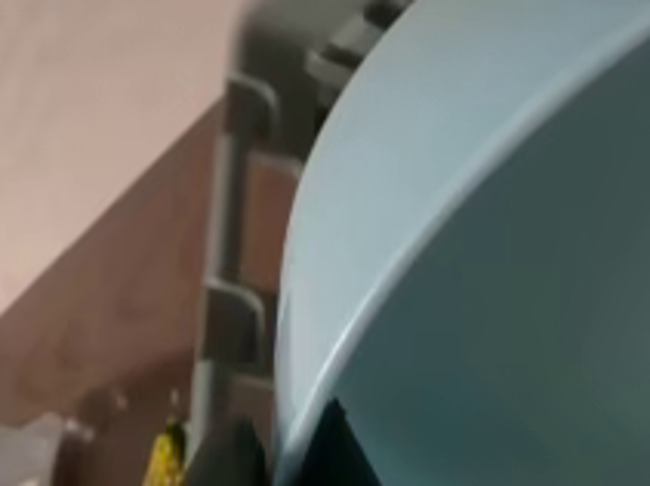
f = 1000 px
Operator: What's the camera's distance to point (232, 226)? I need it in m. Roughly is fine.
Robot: about 0.38 meters
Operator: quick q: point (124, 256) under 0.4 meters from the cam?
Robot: no
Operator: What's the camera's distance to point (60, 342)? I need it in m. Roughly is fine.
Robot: about 0.81 meters
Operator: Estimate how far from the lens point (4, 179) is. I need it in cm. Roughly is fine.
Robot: about 78 centimeters
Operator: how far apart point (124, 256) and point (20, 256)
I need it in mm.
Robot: about 192 millimeters
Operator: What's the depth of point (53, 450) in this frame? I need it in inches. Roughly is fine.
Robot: about 29 inches
